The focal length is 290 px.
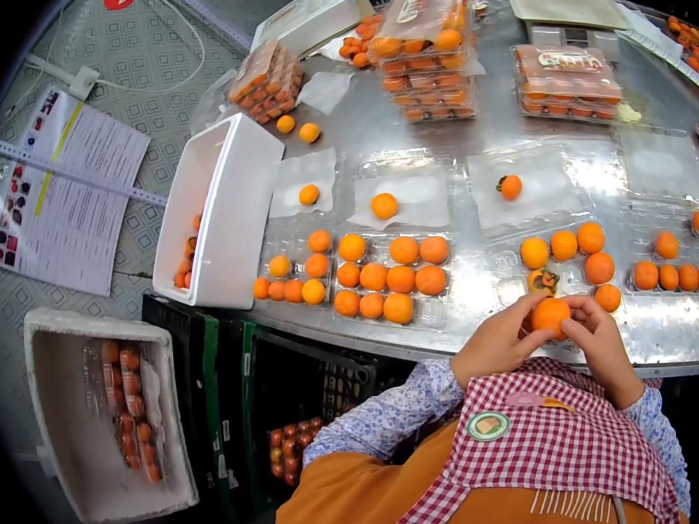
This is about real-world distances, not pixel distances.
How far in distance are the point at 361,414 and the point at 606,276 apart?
42.0 cm

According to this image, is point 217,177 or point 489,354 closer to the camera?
point 489,354

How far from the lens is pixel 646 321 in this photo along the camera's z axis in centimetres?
28.7

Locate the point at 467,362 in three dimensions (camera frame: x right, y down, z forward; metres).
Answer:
(0.131, 0.116, 0.295)

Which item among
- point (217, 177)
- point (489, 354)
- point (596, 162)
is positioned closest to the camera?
point (489, 354)

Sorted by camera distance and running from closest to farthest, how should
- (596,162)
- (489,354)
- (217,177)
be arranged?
(489,354)
(596,162)
(217,177)

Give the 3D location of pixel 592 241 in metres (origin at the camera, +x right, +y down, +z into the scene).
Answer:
(0.378, -0.034, 0.336)

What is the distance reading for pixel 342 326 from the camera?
59.0cm

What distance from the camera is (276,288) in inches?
25.01

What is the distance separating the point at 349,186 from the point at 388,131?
0.523 feet

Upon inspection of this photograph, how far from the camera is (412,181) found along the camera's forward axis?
553 mm

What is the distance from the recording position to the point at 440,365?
31.5 centimetres

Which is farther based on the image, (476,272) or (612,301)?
(476,272)

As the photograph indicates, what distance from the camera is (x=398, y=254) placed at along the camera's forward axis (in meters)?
0.50

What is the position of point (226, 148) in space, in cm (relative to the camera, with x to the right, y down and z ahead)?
(-30.5, -26.6, 61.4)

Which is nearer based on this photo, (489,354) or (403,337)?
(489,354)

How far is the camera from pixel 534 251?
0.38 meters

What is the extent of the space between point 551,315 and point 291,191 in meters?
0.64

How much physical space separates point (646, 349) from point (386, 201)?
0.57 m

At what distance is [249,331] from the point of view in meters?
0.66

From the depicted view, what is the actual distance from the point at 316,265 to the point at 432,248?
24.4 centimetres

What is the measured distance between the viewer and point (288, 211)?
2.335 ft

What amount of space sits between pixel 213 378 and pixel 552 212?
0.77m
